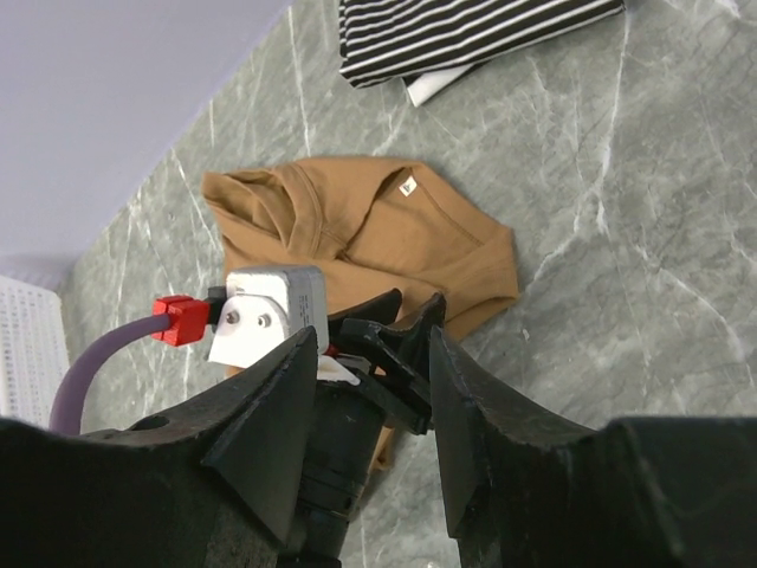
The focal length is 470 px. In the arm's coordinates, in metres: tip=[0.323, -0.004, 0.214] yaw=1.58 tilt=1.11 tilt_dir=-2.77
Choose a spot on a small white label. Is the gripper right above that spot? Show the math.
Small white label: at (411, 184)
Going straight down, the gripper lands at: (560, 339)
Error right in the image ≈ -0.115 m
Error up in the image ≈ 0.128 m
Image right, in the arm's axes = (cos(yaw), sin(yaw)) = (cos(1.58), sin(1.58)) = (-0.009, 1.000)
Image up, in the arm's axes = (-sin(yaw), cos(yaw)) = (-1.000, -0.009)
Move = error right × image right + error up × image up = -0.115 × (-0.009, 1.000) + 0.128 × (-1.000, -0.009) = (-0.127, -0.116) m
Target = tip + move = (0.323, -0.004) + (-0.127, -0.116) = (0.196, -0.120) m
Length of the move = √((-0.127)² + (-0.116)²) = 0.172 m
Lined up (within 0.02 m)? 0.172 ≥ 0.02, so no
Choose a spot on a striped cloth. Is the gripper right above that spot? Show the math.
Striped cloth: at (390, 38)
Going straight down, the gripper lands at: (560, 339)
Error right in the image ≈ -0.101 m
Error up in the image ≈ 0.228 m
Image right, in the arm's axes = (cos(yaw), sin(yaw)) = (cos(1.58), sin(1.58)) = (-0.009, 1.000)
Image up, in the arm's axes = (-sin(yaw), cos(yaw)) = (-1.000, -0.009)
Move = error right × image right + error up × image up = -0.101 × (-0.009, 1.000) + 0.228 × (-1.000, -0.009) = (-0.227, -0.103) m
Target = tip + move = (0.323, -0.004) + (-0.227, -0.103) = (0.096, -0.107) m
Length of the move = √((-0.227)² + (-0.103)²) = 0.249 m
Lined up (within 0.02 m)? 0.249 ≥ 0.02, so no
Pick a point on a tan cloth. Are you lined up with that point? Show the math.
Tan cloth: at (376, 221)
Going straight down, the gripper lands at: (560, 339)
Error right in the image ≈ -0.149 m
Error up in the image ≈ 0.100 m
Image right, in the arm's axes = (cos(yaw), sin(yaw)) = (cos(1.58), sin(1.58)) = (-0.009, 1.000)
Image up, in the arm's axes = (-sin(yaw), cos(yaw)) = (-1.000, -0.009)
Move = error right × image right + error up × image up = -0.149 × (-0.009, 1.000) + 0.100 × (-1.000, -0.009) = (-0.099, -0.150) m
Target = tip + move = (0.323, -0.004) + (-0.099, -0.150) = (0.224, -0.154) m
Length of the move = √((-0.099)² + (-0.150)²) = 0.180 m
Lined up (within 0.02 m)? 0.180 ≥ 0.02, so no
